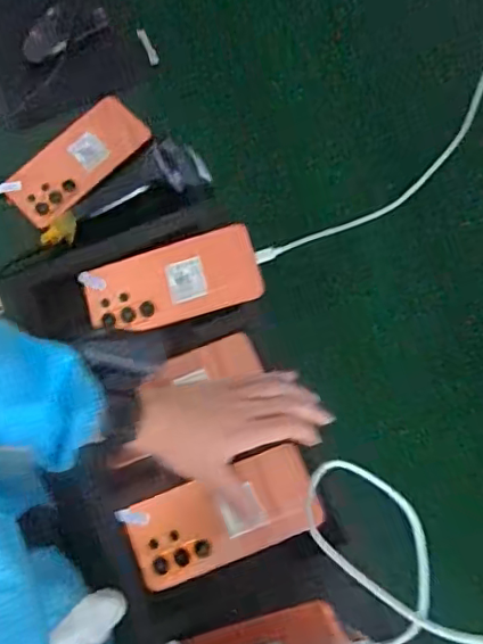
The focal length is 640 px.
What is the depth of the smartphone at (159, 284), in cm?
62.6
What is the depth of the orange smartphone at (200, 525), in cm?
57.8
